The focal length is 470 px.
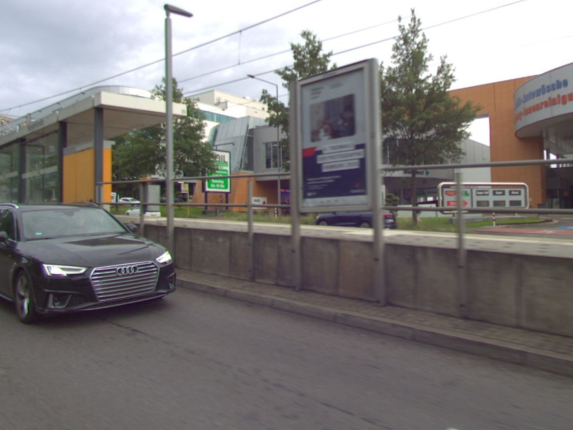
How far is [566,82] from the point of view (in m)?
43.6

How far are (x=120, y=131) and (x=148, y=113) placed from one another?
9.79 ft

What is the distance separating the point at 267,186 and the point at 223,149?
7.43 meters

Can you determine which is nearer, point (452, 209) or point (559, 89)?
point (452, 209)

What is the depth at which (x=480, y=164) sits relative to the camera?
4776mm

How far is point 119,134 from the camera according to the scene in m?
15.7

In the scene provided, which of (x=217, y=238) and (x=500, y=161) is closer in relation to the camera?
(x=500, y=161)

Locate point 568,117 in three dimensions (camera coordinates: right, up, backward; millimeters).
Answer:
(29189, 9812, -45741)

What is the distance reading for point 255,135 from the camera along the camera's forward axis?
2398 inches

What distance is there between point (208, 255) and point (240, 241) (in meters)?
0.89

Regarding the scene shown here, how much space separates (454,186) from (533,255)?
1.03m

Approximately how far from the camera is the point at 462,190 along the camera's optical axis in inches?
192

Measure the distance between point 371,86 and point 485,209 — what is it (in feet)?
6.74

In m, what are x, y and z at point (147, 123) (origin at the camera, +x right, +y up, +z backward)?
(-4.02, 2.60, -13.95)

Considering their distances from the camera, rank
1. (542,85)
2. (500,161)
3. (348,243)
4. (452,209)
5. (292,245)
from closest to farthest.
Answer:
1. (500,161)
2. (452,209)
3. (348,243)
4. (292,245)
5. (542,85)

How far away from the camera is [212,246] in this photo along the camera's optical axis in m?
8.28

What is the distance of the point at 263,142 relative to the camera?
60.2 meters

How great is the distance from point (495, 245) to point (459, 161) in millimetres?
1277

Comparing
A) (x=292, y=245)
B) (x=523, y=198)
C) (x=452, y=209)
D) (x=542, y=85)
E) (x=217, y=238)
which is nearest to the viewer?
(x=452, y=209)

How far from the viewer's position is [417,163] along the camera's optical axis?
5.26 m

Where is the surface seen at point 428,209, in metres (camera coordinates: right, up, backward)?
(1.62, 0.07, -5.21)

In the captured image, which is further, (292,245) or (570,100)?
(570,100)

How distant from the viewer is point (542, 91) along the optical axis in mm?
46582
